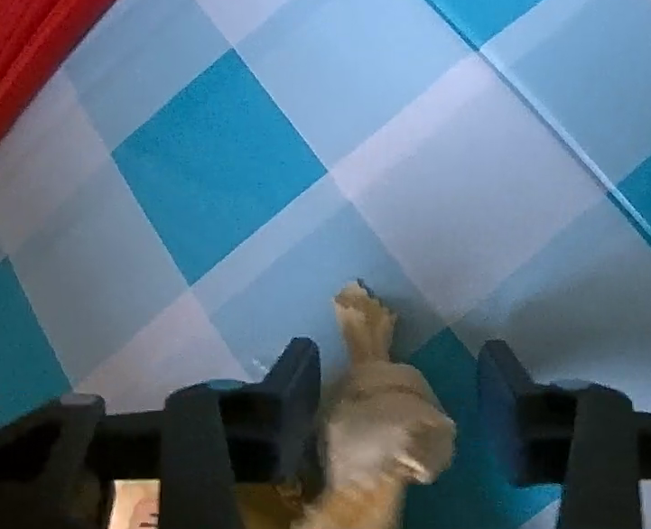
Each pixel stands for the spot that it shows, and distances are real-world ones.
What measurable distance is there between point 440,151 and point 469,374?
0.208 ft

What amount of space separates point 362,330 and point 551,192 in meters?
0.065

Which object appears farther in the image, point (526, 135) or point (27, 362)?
point (27, 362)

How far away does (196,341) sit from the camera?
20.3cm

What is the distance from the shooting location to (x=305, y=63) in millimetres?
205

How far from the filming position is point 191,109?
214 millimetres

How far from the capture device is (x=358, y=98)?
19.8cm

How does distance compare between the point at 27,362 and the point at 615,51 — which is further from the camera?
the point at 27,362

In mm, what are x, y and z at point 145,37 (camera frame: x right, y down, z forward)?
(-66, -79, 224)

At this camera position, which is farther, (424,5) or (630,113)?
(424,5)

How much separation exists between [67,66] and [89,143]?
0.036m

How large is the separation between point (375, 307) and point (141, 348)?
80 millimetres

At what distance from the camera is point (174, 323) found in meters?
0.206

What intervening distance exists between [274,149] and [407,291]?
0.196ft

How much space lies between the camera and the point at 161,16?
0.734ft

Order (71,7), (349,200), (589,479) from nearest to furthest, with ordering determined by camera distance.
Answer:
(589,479) → (349,200) → (71,7)

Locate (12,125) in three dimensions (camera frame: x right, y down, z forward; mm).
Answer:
(-122, -51, 237)

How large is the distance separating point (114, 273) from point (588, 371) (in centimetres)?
14.9

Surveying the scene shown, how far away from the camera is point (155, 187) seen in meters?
0.215

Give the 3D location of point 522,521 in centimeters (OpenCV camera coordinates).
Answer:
(5.2, 7.1, 16.9)

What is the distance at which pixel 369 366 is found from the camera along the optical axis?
0.151m

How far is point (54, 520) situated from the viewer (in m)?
0.068

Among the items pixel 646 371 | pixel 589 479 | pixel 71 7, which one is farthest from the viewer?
pixel 71 7
